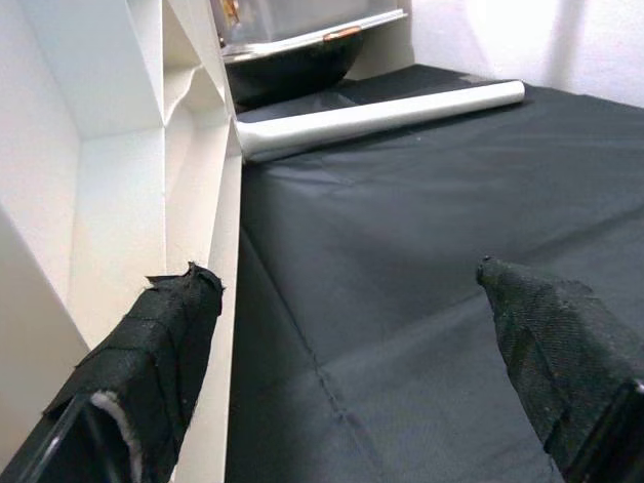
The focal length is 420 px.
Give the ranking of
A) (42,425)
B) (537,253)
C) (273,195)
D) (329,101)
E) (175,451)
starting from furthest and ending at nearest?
(329,101) > (273,195) > (537,253) > (175,451) > (42,425)

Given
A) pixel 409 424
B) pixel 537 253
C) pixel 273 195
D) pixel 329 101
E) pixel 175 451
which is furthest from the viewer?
pixel 329 101

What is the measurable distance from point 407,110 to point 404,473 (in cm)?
48.9

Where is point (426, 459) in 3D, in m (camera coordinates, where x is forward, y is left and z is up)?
(0.191, -0.048, -0.101)

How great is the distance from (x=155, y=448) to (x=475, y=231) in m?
0.324

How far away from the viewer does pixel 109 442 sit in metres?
0.062

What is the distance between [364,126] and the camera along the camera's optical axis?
1.900 ft

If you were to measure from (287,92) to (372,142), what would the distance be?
0.342 meters

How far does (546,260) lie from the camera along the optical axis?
0.992ft

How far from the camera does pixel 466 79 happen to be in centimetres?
77.4

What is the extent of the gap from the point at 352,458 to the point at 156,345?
161 millimetres

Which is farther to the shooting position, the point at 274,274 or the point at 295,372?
the point at 274,274

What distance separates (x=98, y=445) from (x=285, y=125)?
1.808ft

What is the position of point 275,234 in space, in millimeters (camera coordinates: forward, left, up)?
(400, 45, 6)

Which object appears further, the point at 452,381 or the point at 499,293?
the point at 452,381

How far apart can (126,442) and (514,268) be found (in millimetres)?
83

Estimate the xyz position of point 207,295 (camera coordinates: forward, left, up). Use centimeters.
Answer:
(9.2, 2.5, -1.2)

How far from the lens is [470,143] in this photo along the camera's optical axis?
509 mm

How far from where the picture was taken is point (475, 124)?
559mm

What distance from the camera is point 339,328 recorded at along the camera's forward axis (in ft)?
0.900

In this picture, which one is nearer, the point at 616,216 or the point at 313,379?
the point at 313,379

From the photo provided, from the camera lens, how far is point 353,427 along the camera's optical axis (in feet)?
0.694

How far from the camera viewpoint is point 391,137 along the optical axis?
57.3 cm
